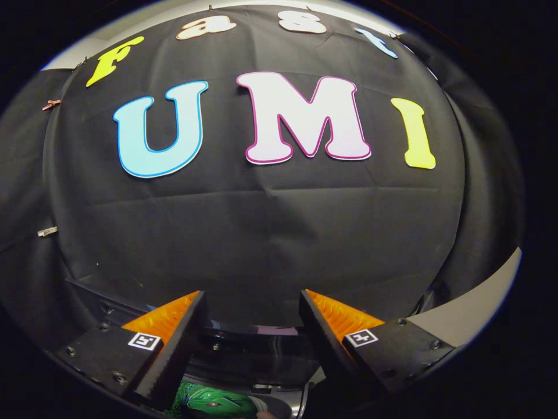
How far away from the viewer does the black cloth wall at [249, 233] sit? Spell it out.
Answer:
four hundred eighty-six millimetres
